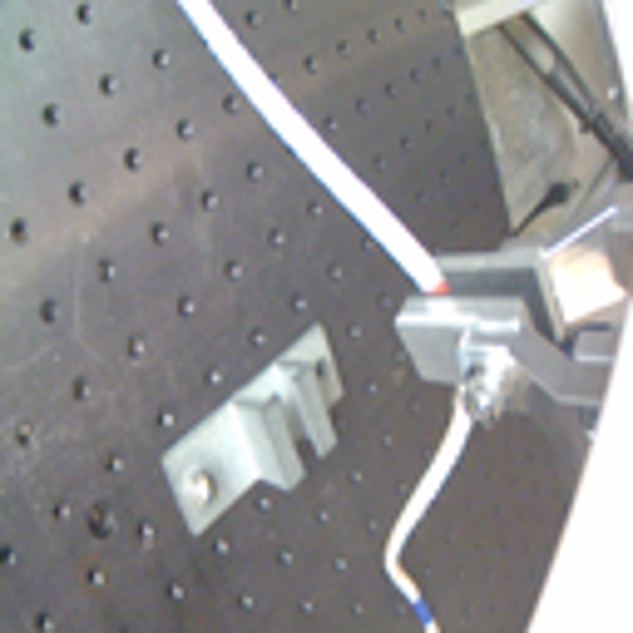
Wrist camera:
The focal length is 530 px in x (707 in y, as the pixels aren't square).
Prompt: distance from camera to the point at column 126, row 51 in metres?
Response: 0.174 m

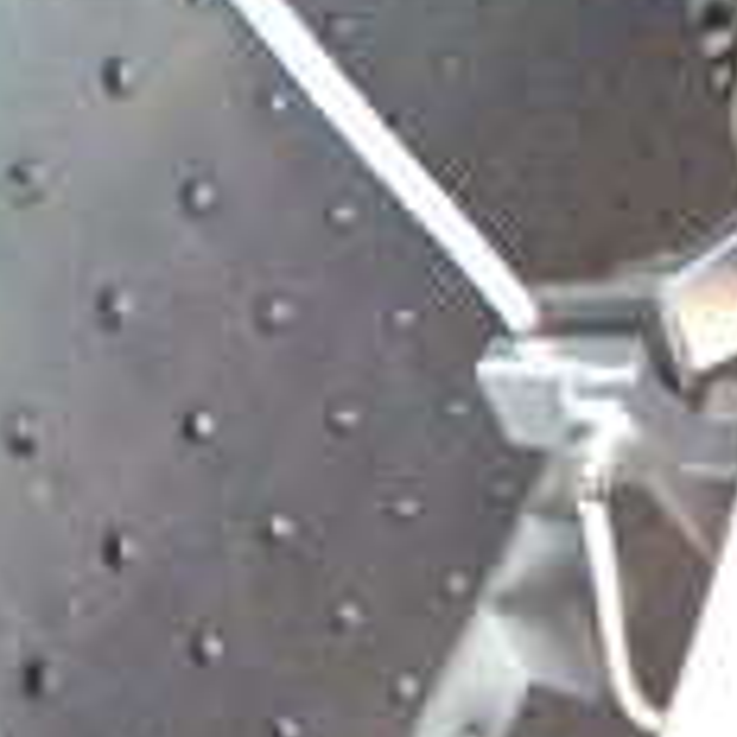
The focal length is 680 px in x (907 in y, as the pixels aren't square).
Prompt: distance from camera to the point at column 149, row 727 in metres?
Response: 0.113 m

